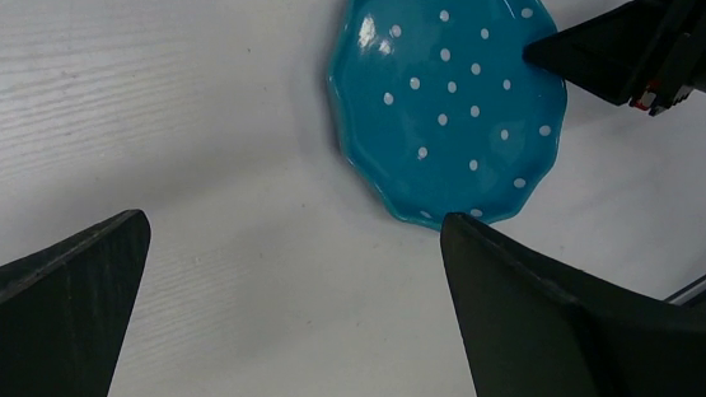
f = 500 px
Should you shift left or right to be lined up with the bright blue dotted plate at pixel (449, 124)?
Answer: Hmm, right.
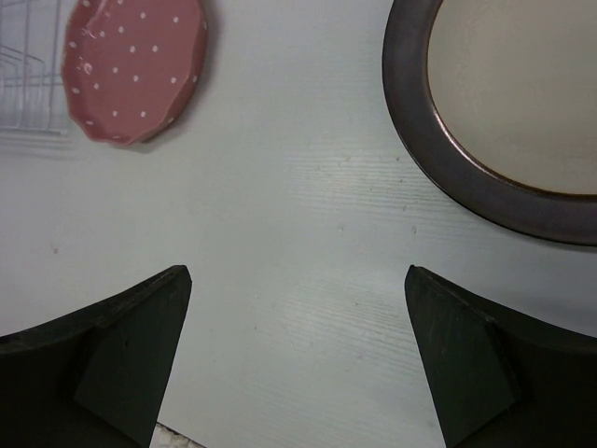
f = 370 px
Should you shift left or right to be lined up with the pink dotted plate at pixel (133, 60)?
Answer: Hmm, left.
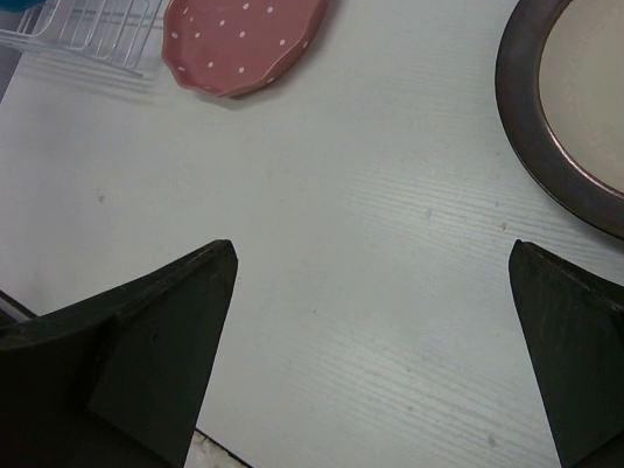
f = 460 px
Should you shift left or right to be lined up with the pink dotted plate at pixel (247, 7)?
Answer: Hmm, left.
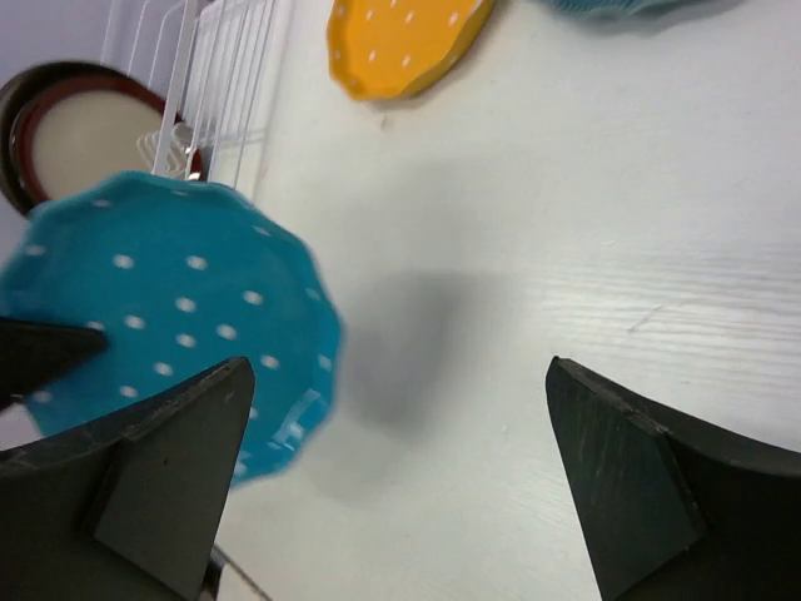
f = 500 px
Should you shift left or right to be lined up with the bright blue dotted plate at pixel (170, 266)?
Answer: Hmm, left.
